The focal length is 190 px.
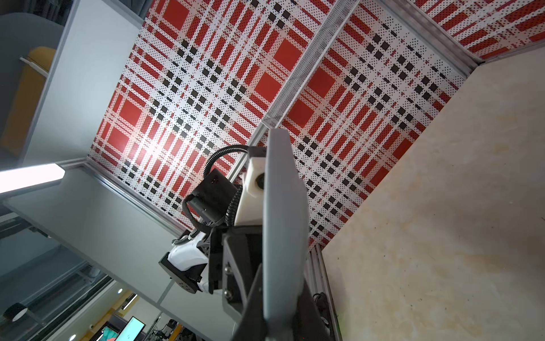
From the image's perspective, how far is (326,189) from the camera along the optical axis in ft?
2.33

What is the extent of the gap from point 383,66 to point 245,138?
0.51 meters

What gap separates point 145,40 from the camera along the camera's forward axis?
25.80 inches

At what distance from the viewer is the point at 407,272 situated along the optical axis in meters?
0.37

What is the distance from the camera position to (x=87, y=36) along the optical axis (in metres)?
0.70

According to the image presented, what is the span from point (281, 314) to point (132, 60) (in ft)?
2.90

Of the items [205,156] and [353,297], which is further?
[205,156]

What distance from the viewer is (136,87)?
2.265 ft

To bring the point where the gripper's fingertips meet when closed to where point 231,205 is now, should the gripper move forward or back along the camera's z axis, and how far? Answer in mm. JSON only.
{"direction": "forward", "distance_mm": 126}

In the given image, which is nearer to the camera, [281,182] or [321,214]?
[281,182]

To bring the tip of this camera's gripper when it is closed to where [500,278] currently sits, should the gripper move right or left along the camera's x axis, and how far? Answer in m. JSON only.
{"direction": "right", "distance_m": 0.303}

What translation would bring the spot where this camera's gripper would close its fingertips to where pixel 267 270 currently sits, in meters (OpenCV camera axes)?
(-0.001, -0.021, -0.036)

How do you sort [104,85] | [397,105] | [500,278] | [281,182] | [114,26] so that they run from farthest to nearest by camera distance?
[104,85] → [114,26] → [397,105] → [500,278] → [281,182]

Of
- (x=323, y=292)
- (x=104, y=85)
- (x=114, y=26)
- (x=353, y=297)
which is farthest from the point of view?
(x=104, y=85)

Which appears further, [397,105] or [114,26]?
[114,26]

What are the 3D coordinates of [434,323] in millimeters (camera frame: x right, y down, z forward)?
(241, 223, 290)

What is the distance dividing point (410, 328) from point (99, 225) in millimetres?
1100

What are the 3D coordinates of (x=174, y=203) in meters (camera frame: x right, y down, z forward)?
(-0.408, 0.140, 0.768)

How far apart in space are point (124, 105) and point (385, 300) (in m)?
0.96

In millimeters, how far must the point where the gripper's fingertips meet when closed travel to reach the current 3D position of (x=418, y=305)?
372

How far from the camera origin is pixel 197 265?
1.426ft

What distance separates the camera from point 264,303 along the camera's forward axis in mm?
62

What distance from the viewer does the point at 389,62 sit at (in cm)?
61.6

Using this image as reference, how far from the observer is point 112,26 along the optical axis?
0.68m

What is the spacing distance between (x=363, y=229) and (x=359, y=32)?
57.2 cm

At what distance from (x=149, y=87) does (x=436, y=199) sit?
909 millimetres

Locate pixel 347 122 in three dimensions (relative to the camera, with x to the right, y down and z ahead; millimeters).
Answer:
(246, -144, 660)
